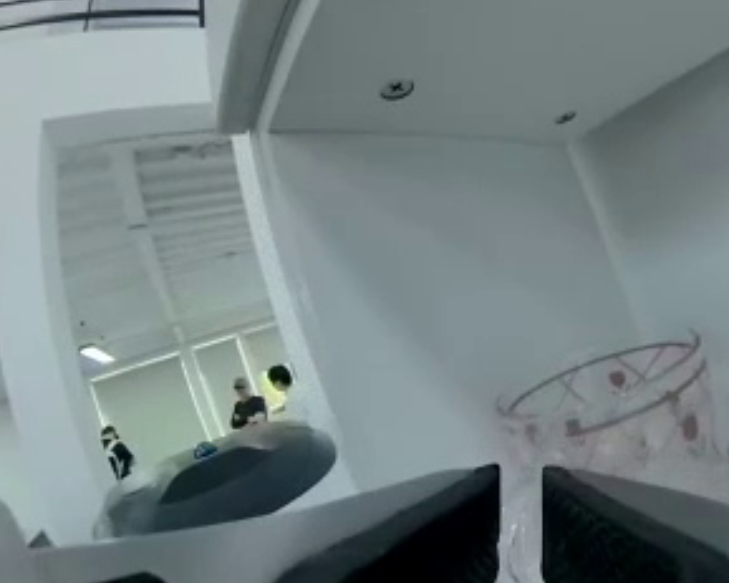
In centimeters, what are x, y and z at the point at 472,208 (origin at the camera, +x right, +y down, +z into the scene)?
(5.7, -4.6, 20.2)

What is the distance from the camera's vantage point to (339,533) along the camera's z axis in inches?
2.88

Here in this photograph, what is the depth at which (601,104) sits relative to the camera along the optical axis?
0.651 ft

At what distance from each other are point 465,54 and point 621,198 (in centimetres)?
18.3

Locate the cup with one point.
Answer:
[614,405]

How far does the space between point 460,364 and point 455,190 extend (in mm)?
94

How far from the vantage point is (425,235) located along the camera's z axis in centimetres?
18.6

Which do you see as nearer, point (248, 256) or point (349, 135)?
point (349, 135)

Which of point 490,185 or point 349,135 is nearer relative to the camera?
point 349,135

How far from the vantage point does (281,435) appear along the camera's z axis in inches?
30.23

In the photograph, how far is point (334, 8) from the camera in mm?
111

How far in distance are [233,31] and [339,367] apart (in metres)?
0.134

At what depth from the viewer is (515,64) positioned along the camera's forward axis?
0.495 feet

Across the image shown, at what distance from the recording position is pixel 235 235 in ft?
10.757

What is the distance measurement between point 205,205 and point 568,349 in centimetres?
284.9

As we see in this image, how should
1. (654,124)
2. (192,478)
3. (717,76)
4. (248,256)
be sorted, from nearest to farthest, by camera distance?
(717,76) → (654,124) → (192,478) → (248,256)

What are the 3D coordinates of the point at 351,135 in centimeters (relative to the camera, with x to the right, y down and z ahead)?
(-0.9, -7.5, 18.5)

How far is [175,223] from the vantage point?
9.151 ft
